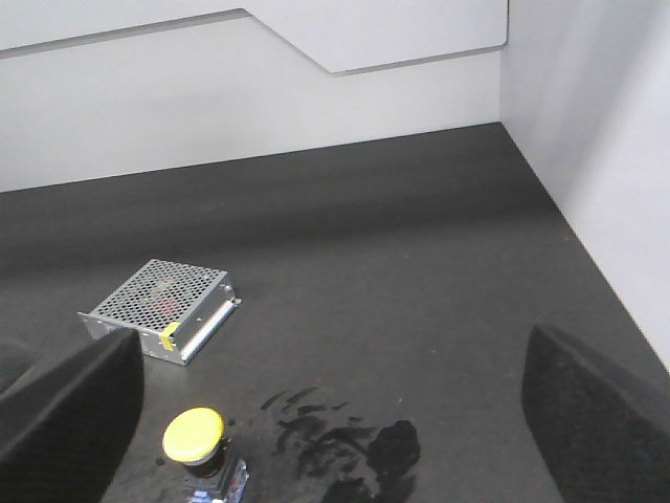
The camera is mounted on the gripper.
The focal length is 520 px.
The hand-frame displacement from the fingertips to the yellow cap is 0.090 m to the left, 0.173 m down and 0.169 m forward.
